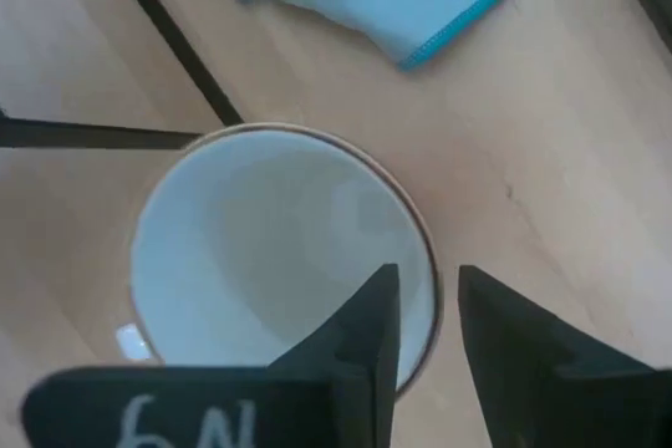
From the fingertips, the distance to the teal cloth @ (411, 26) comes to fourteen centimetres.
